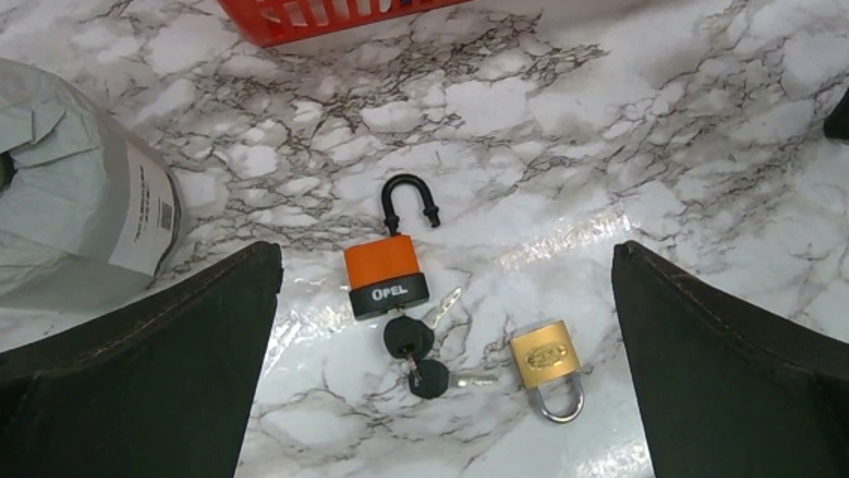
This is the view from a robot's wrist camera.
The orange-and-black padlock and the black shackle differ in distance from the gripper's fingertips, and the farther object is the black shackle.
The gripper backs away from the key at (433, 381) by moving to the right.
Vertical direction in the photo, the orange-and-black padlock to the key: down.
